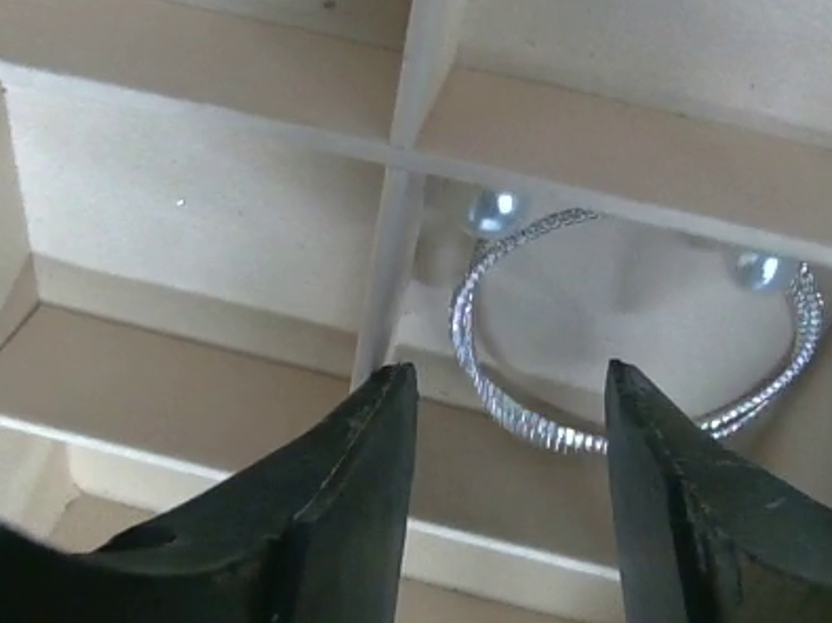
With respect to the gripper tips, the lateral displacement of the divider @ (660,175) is 2.1cm to the right.
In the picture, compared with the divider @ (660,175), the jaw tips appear lower.
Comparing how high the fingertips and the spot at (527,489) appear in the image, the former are higher.
